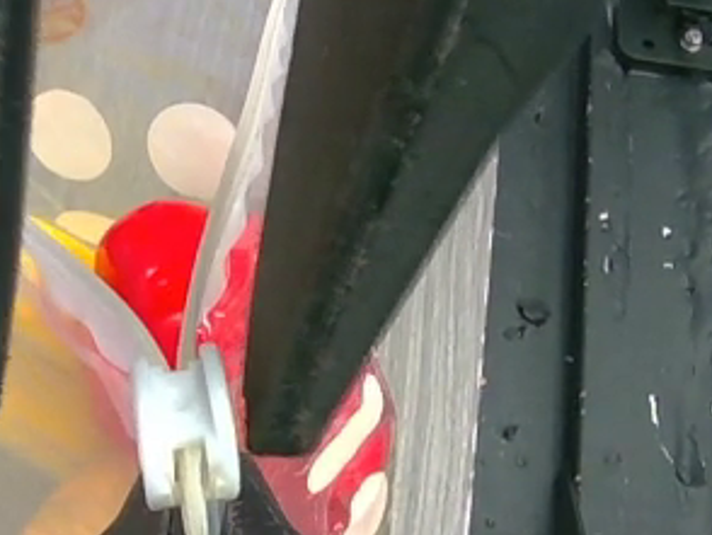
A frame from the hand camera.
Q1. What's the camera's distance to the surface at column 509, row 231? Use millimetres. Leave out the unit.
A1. 459

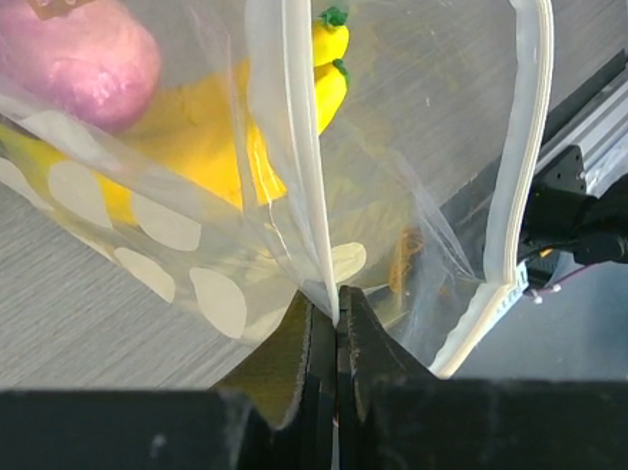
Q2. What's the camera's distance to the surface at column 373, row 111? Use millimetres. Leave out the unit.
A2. 438

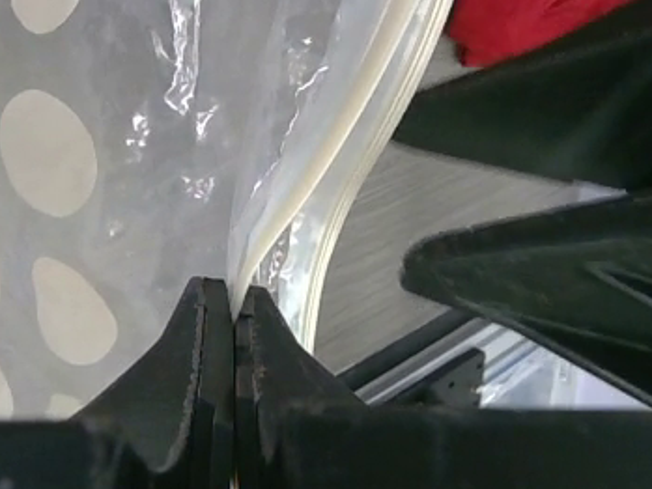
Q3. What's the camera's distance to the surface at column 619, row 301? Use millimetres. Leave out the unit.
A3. 160

